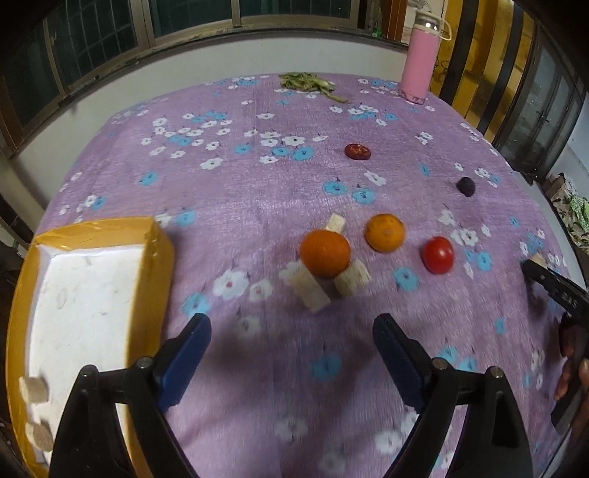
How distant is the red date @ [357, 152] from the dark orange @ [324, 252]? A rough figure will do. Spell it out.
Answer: one hundred forty-nine millimetres
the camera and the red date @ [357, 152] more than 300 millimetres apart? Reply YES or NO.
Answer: NO
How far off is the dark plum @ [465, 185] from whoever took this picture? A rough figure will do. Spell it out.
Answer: two hundred eight millimetres
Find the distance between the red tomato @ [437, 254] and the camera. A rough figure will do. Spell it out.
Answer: one hundred forty-nine millimetres
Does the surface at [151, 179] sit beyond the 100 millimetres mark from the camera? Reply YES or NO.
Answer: YES
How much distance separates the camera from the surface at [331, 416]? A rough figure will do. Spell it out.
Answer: one hundred fourteen millimetres
